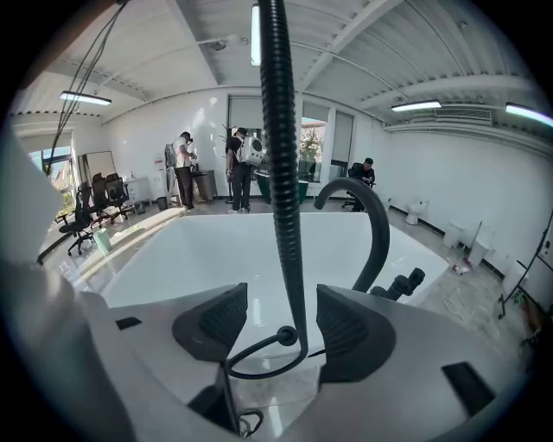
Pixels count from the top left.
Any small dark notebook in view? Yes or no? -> no
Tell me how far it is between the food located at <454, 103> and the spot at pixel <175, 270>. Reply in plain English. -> No food in view, so I can't say.
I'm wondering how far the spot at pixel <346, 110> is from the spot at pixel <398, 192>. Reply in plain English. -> A straight line from the spot at pixel <398, 192> to the spot at pixel <346, 110> would be 9.2ft long.
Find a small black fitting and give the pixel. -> <286, 335>
